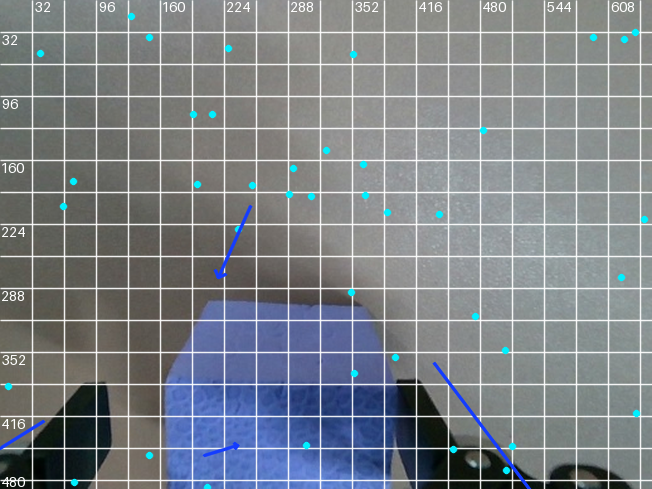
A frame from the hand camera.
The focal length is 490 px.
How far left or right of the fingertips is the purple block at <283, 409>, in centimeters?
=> right: 1.0 centimeters
